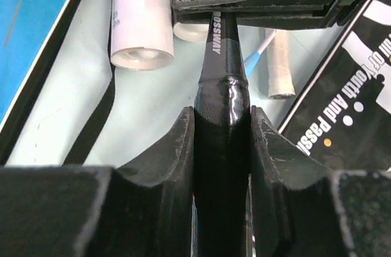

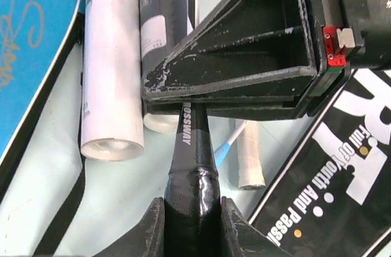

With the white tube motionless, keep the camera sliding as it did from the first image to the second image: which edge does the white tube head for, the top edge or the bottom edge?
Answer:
The bottom edge.
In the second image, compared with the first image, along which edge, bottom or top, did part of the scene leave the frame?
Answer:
Bottom.
